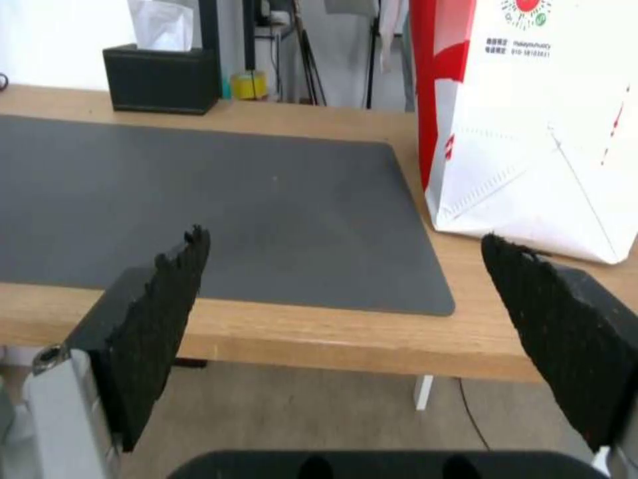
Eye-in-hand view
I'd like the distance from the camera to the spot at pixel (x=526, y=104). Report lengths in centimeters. It's 31.1 centimeters away.
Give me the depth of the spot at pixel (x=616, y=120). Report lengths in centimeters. I'd estimate 29.4 centimeters.
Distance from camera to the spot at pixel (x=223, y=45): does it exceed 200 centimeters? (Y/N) N
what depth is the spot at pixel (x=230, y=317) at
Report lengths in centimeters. Roughly 27.9 centimeters.
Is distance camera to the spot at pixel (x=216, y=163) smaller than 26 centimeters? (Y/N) N
